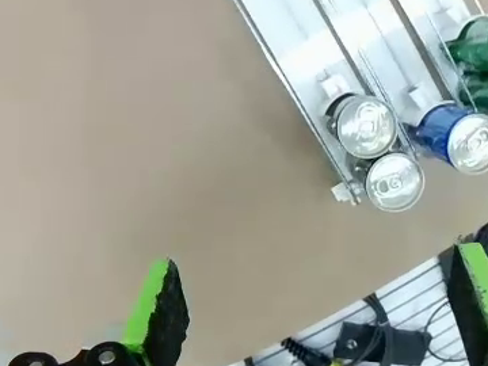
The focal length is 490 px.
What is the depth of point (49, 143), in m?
0.52
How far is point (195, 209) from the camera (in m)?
0.54
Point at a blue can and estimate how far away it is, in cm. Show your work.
Position in the image: (456, 133)
Edges: (443, 160), (472, 109)
Span in the image = √((472 - 443)² + (160 - 109)²) = 59 px
Actual span ≈ 4.9 cm
Depth = focal length × actual span / span in the image = 490 × 4.9 / 59 = 40.7 cm
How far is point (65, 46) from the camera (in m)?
0.50
